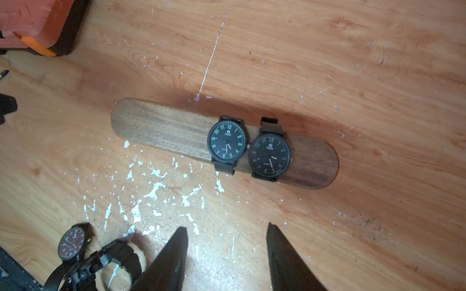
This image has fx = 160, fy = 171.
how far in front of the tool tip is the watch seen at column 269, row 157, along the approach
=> 5.1 centimeters from the fingertips.
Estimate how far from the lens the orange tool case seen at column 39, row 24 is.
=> I'd say 23.2 centimeters.
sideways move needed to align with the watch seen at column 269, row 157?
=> Roughly 3.3 centimeters right.
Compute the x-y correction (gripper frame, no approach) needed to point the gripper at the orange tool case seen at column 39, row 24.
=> In the gripper's frame, pointing the fingers straight at the orange tool case seen at column 39, row 24 calls for a shift of 27.2 centimeters left and 12.4 centimeters up.
